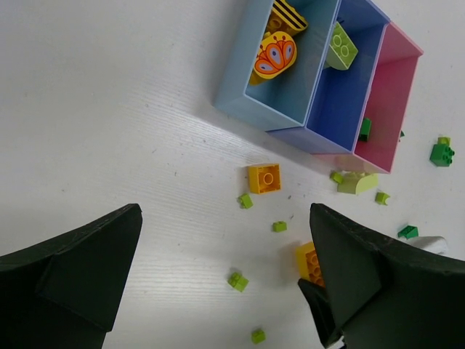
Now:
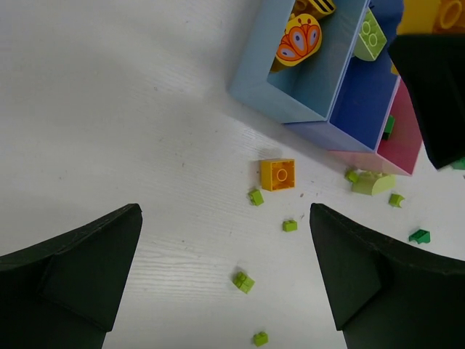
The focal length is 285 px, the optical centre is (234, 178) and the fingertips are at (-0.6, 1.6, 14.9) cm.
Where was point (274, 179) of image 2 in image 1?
[261, 183]
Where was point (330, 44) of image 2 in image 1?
[304, 57]
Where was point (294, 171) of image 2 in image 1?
[279, 175]
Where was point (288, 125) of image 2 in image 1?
[271, 132]
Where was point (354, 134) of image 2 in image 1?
[332, 138]
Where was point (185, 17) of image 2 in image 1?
[171, 40]
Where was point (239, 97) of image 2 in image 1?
[224, 110]
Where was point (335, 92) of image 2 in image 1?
[310, 100]
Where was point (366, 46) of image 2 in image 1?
[338, 56]
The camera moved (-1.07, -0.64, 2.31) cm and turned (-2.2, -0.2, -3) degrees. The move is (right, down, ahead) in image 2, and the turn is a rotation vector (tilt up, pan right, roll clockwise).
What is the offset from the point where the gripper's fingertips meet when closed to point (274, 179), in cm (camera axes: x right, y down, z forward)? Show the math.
In image 1: (261, 183)
Lens distortion: small
With the camera's turn undone = (261, 183) rotated by (2.2, 0.2, 3) degrees = (262, 173)
Parallax in x = 262 - 274 = -12 px
Pixels from centre = 262 - 234 = 28 px
Depth = (focal length * move right - pixels from centre * move ahead) / parallax = (285 * (-1.07) - 28 * 2.31) / (-12) = (-304.95 - 64.68) / (-12) = -369.63 / (-12) = 30.8 cm
Right of the camera = (x - centre x) * depth / focal length = (274 - 234) * 30.8 / 285 = 4.3 cm
Down from the camera = (y - centre y) * depth / focal length = (179 - 178) * 30.8 / 285 = 0.1 cm
From the fingertips = (right, down, depth) - fingertips = (4.3, 0.1, 30.8) - (-0.6, 1.6, 14.9) = (4.9, -1.5, 15.9) cm
Between the fingers? no
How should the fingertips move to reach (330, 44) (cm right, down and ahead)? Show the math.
In image 1: (304, 57)
Lens distortion: small
With the camera's turn undone = (304, 57) rotated by (2.2, 0.2, 3) degrees = (313, 48)
Parallax in x = 313 - 330 = -17 px
Pixels from centre = 313 - 234 = 79 px
Depth = (focal length * move right - pixels from centre * move ahead) / parallax = (285 * (-1.07) - 79 * 2.31) / (-17) = (-304.95 - 182.49) / (-17) = -487.44 / (-17) = 28.7 cm
Right of the camera ~ 9.7 cm
Down from the camera ~ -13.6 cm
From the fingertips = (right, down, depth) - fingertips = (9.7, -13.6, 28.7) - (-0.6, 1.6, 14.9) = (10.3, -15.2, 13.8) cm
Between the fingers? no
